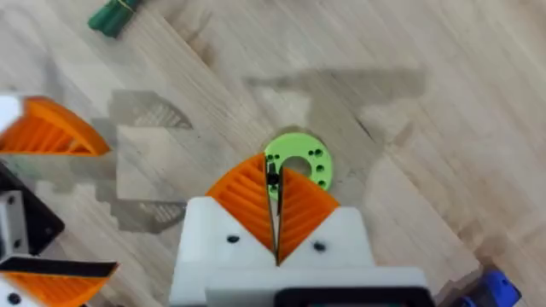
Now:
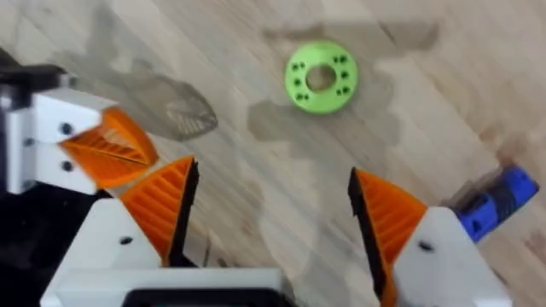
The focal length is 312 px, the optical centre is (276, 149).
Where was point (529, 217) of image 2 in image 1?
out of view
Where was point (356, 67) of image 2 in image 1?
[331, 160]
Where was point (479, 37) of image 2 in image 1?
[452, 137]
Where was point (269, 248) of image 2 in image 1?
out of view
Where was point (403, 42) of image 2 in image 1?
[379, 137]
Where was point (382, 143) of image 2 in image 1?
hidden
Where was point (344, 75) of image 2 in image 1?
[319, 168]
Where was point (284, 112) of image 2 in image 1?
hidden
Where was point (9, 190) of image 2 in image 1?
out of view
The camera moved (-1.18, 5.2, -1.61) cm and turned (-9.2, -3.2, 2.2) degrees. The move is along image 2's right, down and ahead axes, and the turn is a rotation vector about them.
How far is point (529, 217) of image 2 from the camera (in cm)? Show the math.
In image 1: out of view, so can't triangulate
Depth ≈ 43.9 cm
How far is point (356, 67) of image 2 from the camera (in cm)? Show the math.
In image 1: (331, 160)
Lens distortion: small
Corrected for the turn = (331, 160) rotated by (9.2, 3.2, -2.2) degrees = (349, 107)
Parallax in y = 107 - 67 = 40 px
Pixels from centre = 107 - 149 = -42 px
Depth = (focal length × move down - pixels from centre × move ahead) / parallax = (312 × 5.2 - (-42) × (-1.61)) / 40 = (1622.4 - 67.62) / 40 = 1554.78 / 40 = 38.9 cm
